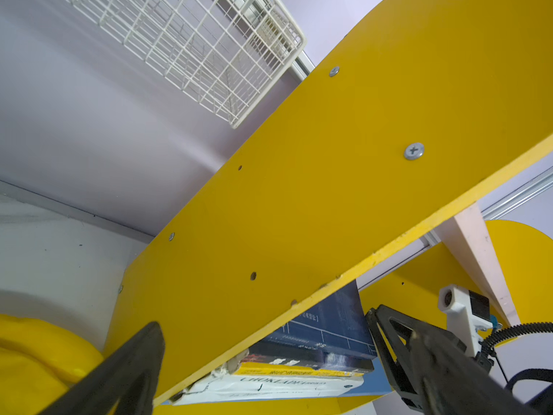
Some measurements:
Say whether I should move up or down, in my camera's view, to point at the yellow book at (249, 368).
Down
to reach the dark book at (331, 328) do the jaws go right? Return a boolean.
True
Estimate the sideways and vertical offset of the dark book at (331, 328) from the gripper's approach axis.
1.5 inches to the right / 4.8 inches down
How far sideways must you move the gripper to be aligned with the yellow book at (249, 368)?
1.2 inches to the left
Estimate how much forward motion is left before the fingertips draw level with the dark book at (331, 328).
3.7 inches
